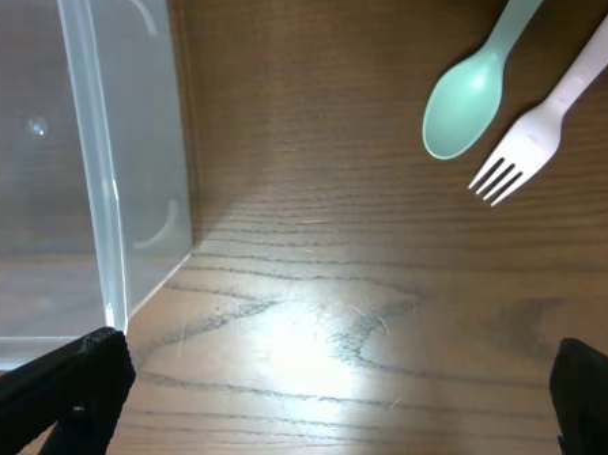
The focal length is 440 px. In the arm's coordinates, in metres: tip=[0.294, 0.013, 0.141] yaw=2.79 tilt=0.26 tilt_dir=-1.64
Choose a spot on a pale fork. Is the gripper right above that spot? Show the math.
Pale fork: at (527, 147)
Spot straight below the gripper: (356, 222)
Offset right in the image ~ 0.085 m
Offset up in the image ~ 0.043 m
Image right, in the arm's axes = (cos(yaw), sin(yaw)) = (cos(2.79), sin(2.79)) = (-0.939, 0.344)
Image up, in the arm's axes = (-sin(yaw), cos(yaw)) = (-0.344, -0.939)
Move = offset right * image right + offset up * image up = 0.085 * (-0.939, 0.344) + 0.043 * (-0.344, -0.939) = (-0.095, -0.011) m
New position = tip + move = (0.294, 0.013) + (-0.095, -0.011) = (0.199, 0.002) m
Length of the move = sqrt((-0.095)**2 + (-0.011)**2) = 0.096 m
Lined up (within 0.02 m)? 0.096 >= 0.02, so no
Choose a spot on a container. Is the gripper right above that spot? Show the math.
Container: at (46, 208)
Spot straight below the gripper: (356, 222)
Offset right in the image ~ -0.184 m
Offset up in the image ~ 0.003 m
Image right, in the arm's axes = (cos(yaw), sin(yaw)) = (cos(2.79), sin(2.79)) = (-0.939, 0.344)
Image up, in the arm's axes = (-sin(yaw), cos(yaw)) = (-0.344, -0.939)
Move = offset right * image right + offset up * image up = -0.184 * (-0.939, 0.344) + 0.003 * (-0.344, -0.939) = (0.172, -0.066) m
New position = tip + move = (0.294, 0.013) + (0.172, -0.066) = (0.466, -0.053) m
Length of the move = sqrt(0.172**2 + (-0.066)**2) = 0.184 m
Lined up (within 0.02 m)? 0.184 >= 0.02, so no
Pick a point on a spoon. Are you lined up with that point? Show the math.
Spoon: at (467, 93)
Spot straight below the gripper: (356, 222)
Offset right in the image ~ 0.055 m
Offset up in the image ~ 0.069 m
Image right, in the arm's axes = (cos(yaw), sin(yaw)) = (cos(2.79), sin(2.79)) = (-0.939, 0.344)
Image up, in the arm's axes = (-sin(yaw), cos(yaw)) = (-0.344, -0.939)
Move = offset right * image right + offset up * image up = 0.055 * (-0.939, 0.344) + 0.069 * (-0.344, -0.939) = (-0.075, -0.046) m
New position = tip + move = (0.294, 0.013) + (-0.075, -0.046) = (0.219, -0.033) m
Length of the move = sqrt((-0.075)**2 + (-0.046)**2) = 0.088 m
Lined up (within 0.02 m)? 0.088 >= 0.02, so no
